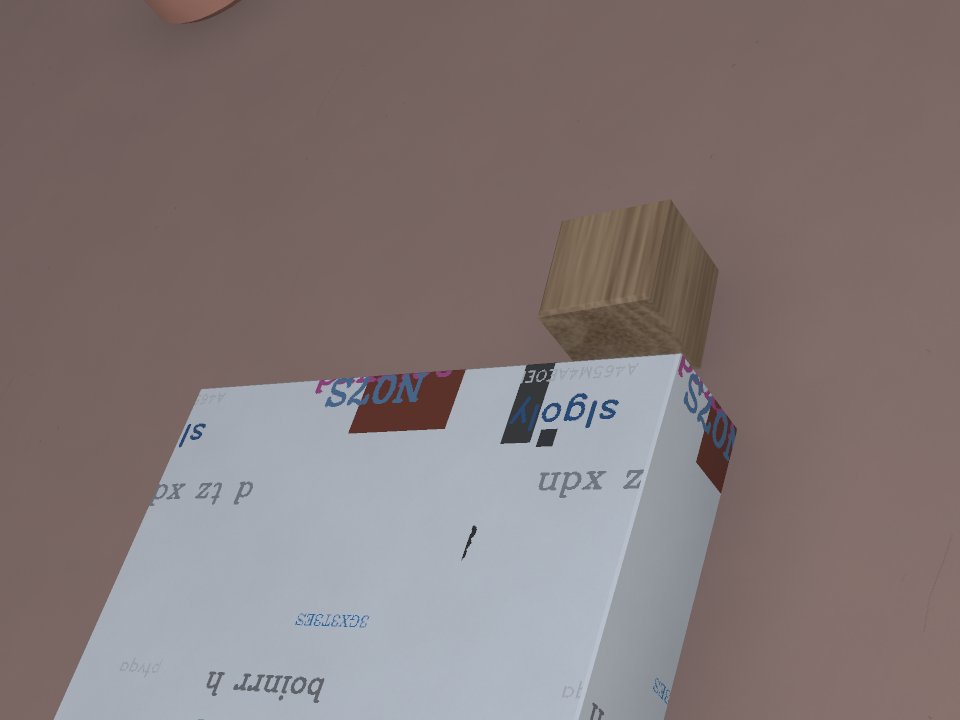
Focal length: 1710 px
By my estimate, the spot at pixel (224,612) is 49.4 centimetres from the camera.
The depth of the cube at pixel (630,286) is 48.9 centimetres.
The range from the camera to the spot at pixel (284,549) is 49.6 centimetres.
Between the spot at pixel (205,514) and the spot at pixel (344,47), the one lying at greater depth is the spot at pixel (344,47).
Measured in 3D, the distance from the cube at pixel (630,286) to the spot at pixel (632,525) is 8.4 centimetres.
The spot at pixel (192,675) is at a depth of 48.5 centimetres.
From the lens, the spot at pixel (632,525) is about 43.5 centimetres away.
The camera sees the spot at pixel (710,312) at a depth of 51.8 centimetres.
